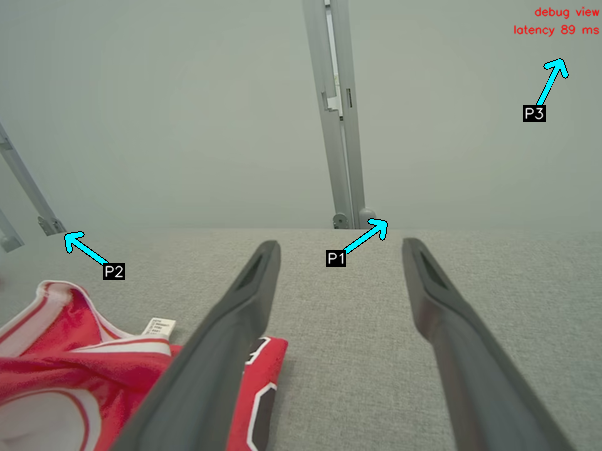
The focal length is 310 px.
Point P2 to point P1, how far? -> roughly 61.7 centimeters
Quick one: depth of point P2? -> roughly 56.8 centimeters
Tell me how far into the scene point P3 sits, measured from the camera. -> roughly 44.9 centimeters
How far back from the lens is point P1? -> roughly 70.4 centimeters
